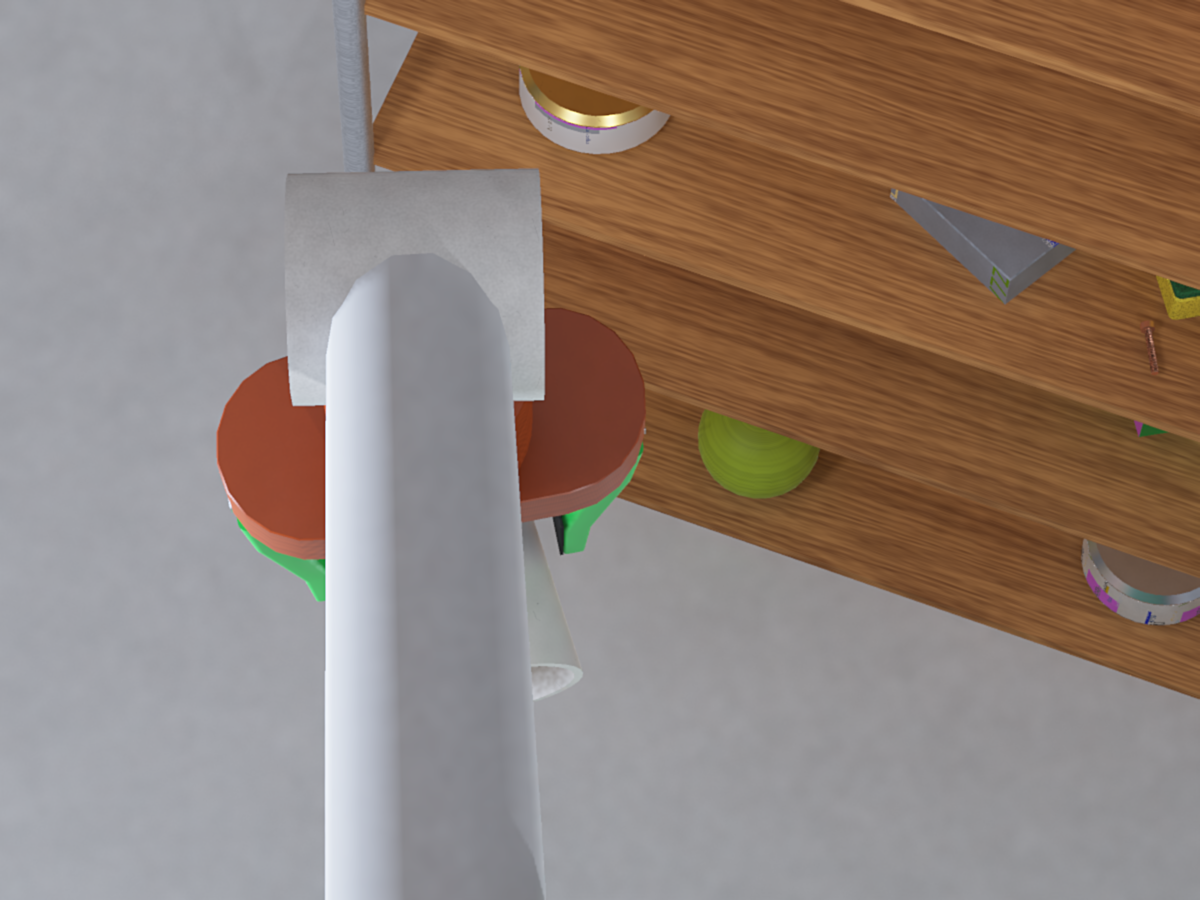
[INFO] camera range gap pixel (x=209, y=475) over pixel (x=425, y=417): 1.4 m
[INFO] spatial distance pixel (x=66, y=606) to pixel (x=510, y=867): 1.5 m
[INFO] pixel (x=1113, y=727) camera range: 2.3 m
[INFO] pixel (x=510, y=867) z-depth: 0.8 m
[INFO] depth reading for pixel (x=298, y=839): 2.2 m
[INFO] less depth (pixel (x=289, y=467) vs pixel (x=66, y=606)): pixel (x=289, y=467)
